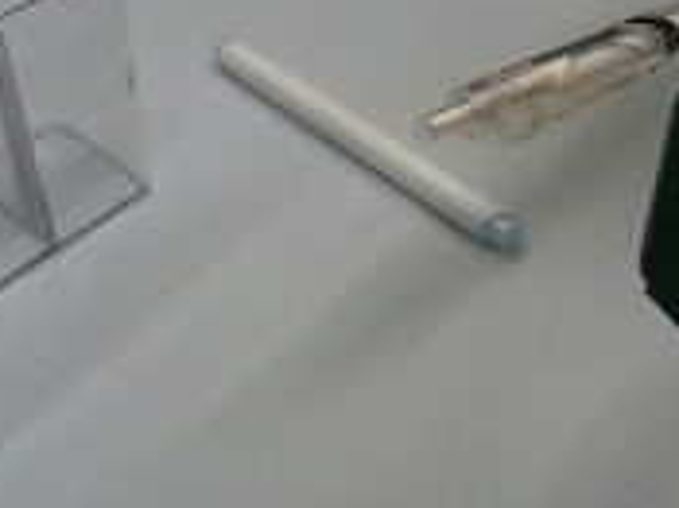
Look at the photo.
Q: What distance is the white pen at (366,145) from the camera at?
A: about 291 millimetres
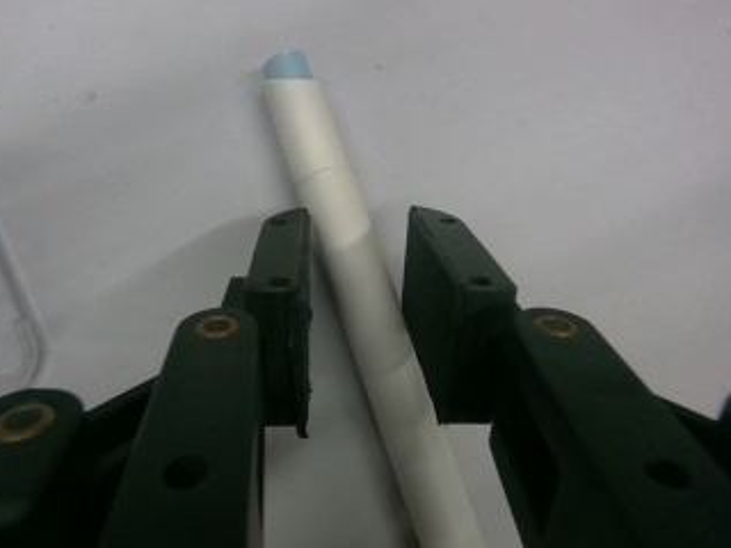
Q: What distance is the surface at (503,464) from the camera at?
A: about 78 millimetres
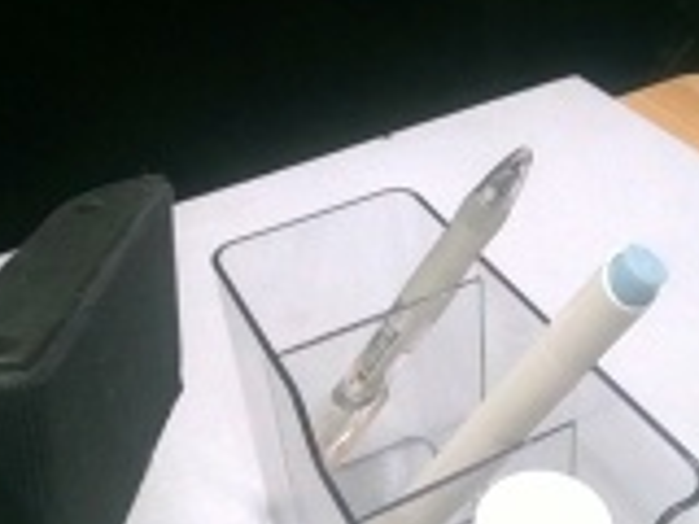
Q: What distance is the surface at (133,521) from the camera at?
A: about 314 millimetres
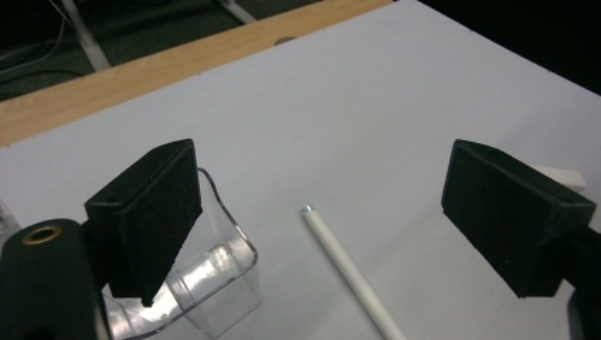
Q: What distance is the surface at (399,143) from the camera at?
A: about 327 millimetres
